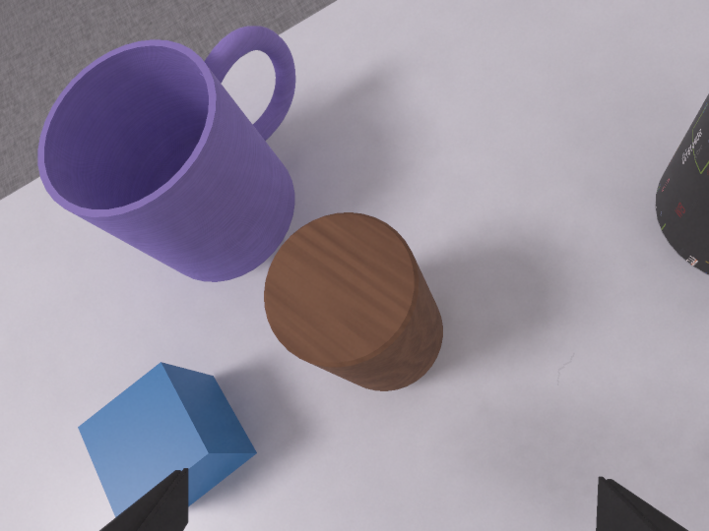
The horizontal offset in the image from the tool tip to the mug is 110 mm to the left.
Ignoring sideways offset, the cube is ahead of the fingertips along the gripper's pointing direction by 64 mm.
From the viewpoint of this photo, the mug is 266 mm away.
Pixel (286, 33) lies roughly 265 mm from the fingertips.
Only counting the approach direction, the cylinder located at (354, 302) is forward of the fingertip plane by 32 mm.
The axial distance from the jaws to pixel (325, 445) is 89 mm.
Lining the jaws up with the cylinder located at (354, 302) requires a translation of 10 mm to the left and 47 mm up.
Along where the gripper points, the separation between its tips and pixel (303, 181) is 142 mm.
